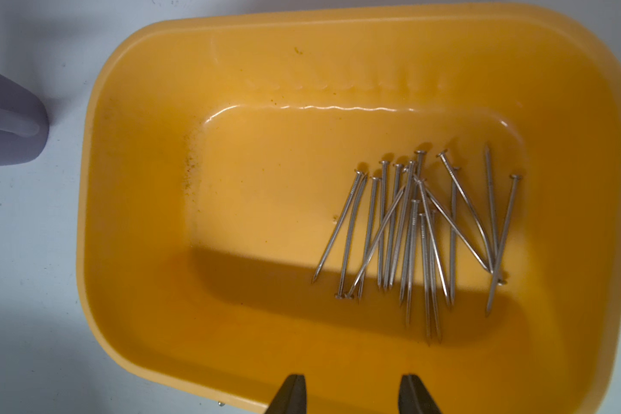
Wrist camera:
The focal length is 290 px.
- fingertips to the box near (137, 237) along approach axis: 3.5 inches
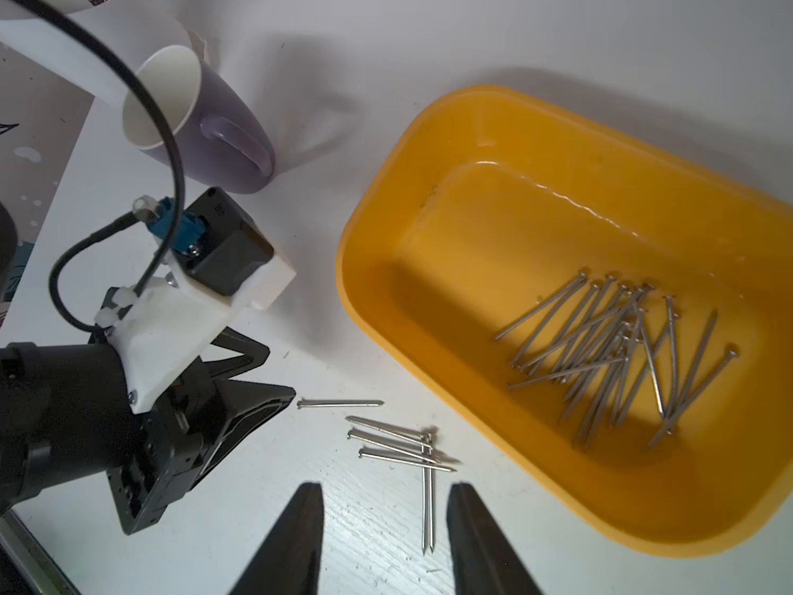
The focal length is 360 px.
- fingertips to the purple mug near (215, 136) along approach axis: 8.8 inches
